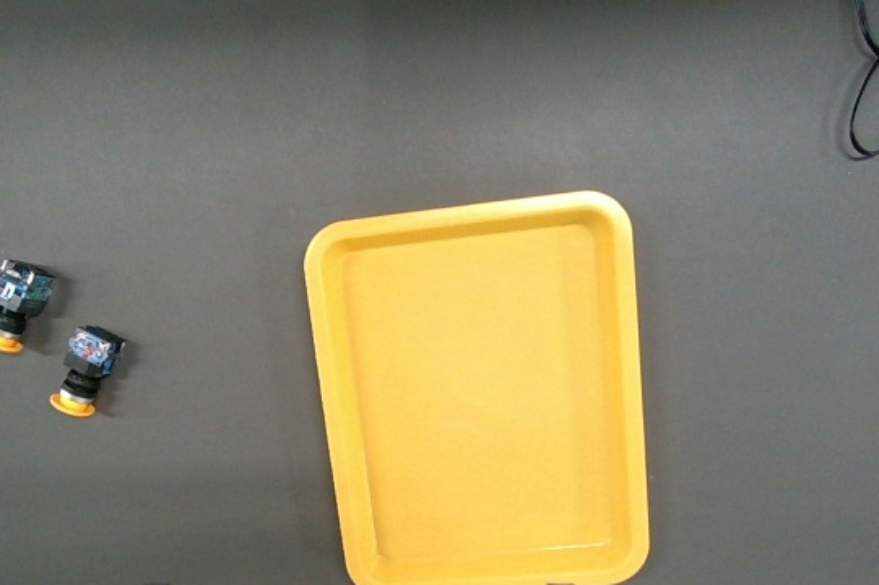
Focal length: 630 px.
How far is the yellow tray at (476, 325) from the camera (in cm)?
53.2
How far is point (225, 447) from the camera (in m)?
0.591
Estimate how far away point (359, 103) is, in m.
0.526
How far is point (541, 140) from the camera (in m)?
0.516
